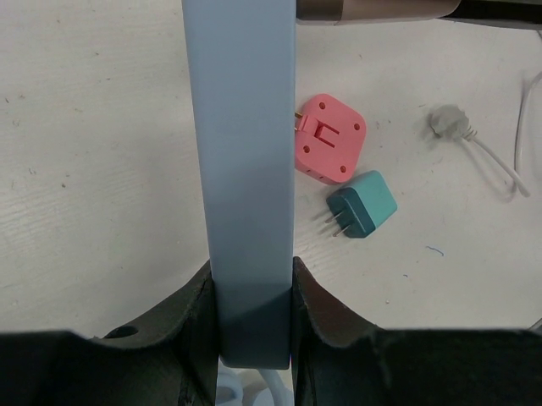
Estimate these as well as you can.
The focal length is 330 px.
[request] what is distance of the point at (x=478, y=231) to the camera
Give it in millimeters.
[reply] It's about 345 mm away.
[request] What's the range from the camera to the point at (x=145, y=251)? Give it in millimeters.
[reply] About 218 mm.
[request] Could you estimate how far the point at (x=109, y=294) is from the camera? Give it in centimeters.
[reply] That's 20.8 cm.
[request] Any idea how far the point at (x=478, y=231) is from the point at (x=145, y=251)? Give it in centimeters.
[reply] It's about 32.6 cm.
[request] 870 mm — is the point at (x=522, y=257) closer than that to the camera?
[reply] yes
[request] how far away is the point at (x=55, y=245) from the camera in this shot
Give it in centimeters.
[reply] Somewhere near 19.9 cm.
